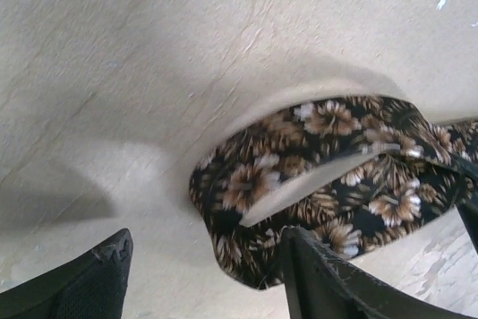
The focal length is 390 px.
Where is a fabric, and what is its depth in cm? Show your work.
Pixel: (393, 194)
Endpoints: (380, 95), (418, 228)
Apparent span = √((418 - 380)² + (228 - 95)²) = 138 px
Physical span ≈ 6.6 cm
Distance = focal length · physical span / apparent span = 390 · 6.6 / 138 = 18.7 cm
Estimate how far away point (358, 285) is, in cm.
9.0
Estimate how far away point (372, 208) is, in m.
0.172
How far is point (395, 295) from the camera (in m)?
0.085
